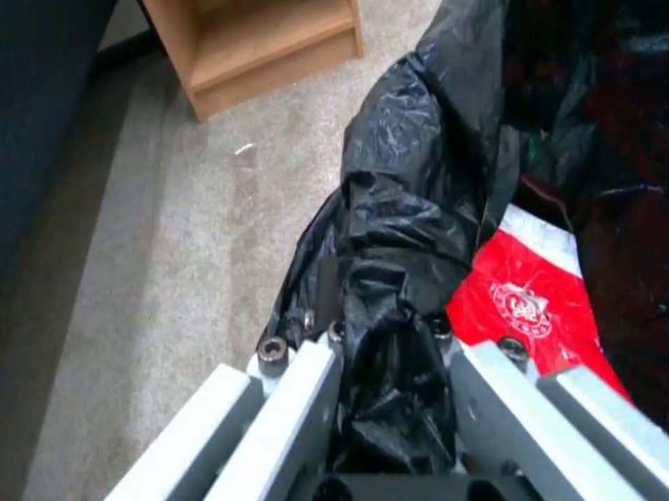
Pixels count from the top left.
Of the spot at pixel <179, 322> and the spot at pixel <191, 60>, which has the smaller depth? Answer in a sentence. That would be the spot at pixel <179, 322>.
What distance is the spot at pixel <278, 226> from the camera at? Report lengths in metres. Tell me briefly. 0.597 metres, roughly.
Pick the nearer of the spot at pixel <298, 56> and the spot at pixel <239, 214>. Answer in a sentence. Pretty sure it's the spot at pixel <239, 214>.
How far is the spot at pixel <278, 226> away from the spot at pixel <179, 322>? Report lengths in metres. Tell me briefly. Best guess: 0.196 metres.
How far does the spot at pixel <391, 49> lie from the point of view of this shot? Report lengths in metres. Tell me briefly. Depth: 0.771 metres.
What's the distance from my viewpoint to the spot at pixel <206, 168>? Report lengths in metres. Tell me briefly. Looks like 0.719 metres.
